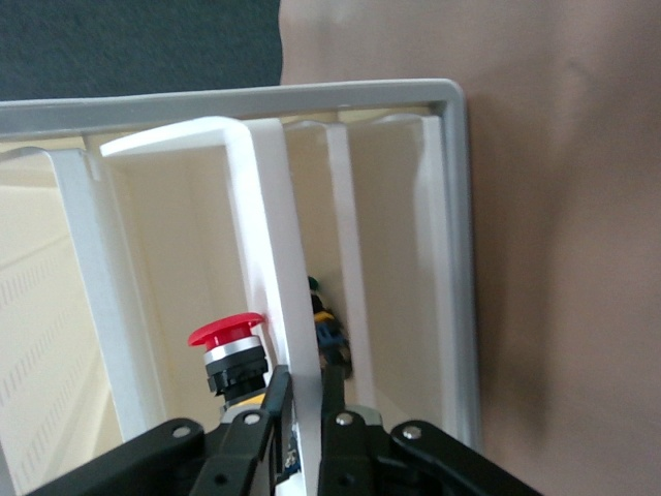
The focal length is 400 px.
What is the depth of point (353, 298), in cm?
24.6
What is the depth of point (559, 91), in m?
0.191
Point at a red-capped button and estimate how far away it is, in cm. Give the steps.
Position in the image: (228, 330)
Endpoints: (188, 343), (262, 318)
Span in pixels = sqrt((262 - 188)^2 + (343 - 318)^2) = 78 px
True span ≈ 3.4 cm
Depth = focal length * true span / span in pixels = 400 * 3.4 / 78 = 17.4 cm
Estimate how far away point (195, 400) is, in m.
0.257
